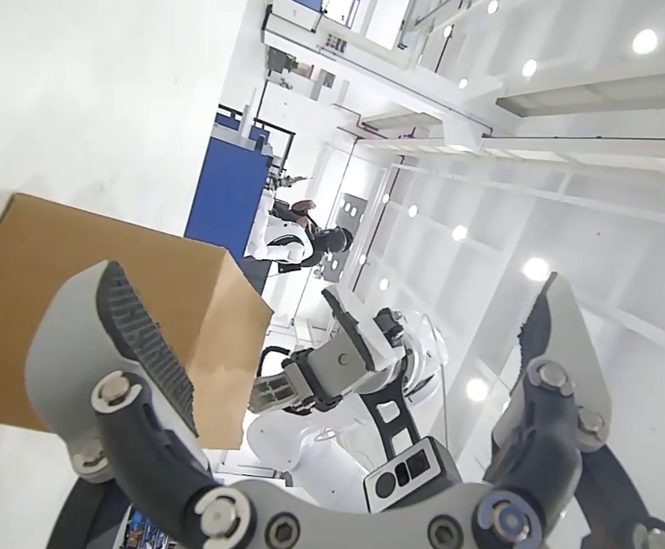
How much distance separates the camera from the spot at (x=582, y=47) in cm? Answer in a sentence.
The depth of the spot at (x=582, y=47) is 567.4 cm.

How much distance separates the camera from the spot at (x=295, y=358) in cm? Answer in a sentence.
The depth of the spot at (x=295, y=358) is 28.6 cm.

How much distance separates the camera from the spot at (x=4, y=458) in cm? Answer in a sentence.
The depth of the spot at (x=4, y=458) is 20.5 cm.

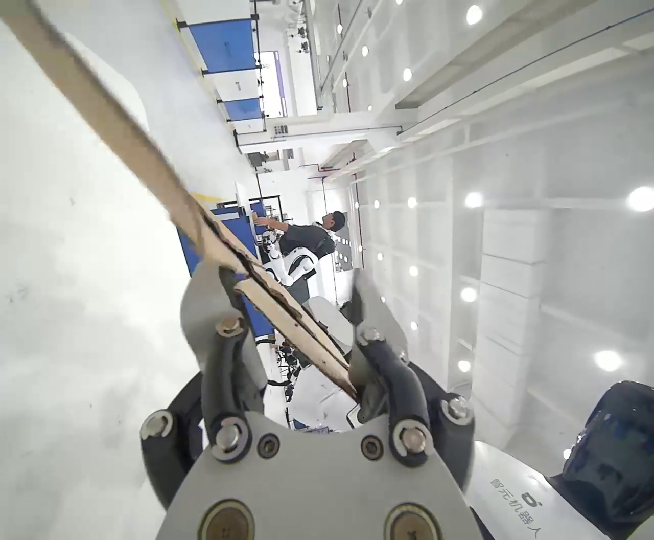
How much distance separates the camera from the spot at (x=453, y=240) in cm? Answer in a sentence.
The depth of the spot at (x=453, y=240) is 742.5 cm.

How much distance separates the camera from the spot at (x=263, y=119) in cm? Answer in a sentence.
The depth of the spot at (x=263, y=119) is 634.9 cm.

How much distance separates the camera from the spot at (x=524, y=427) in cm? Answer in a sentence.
The depth of the spot at (x=524, y=427) is 661.6 cm.

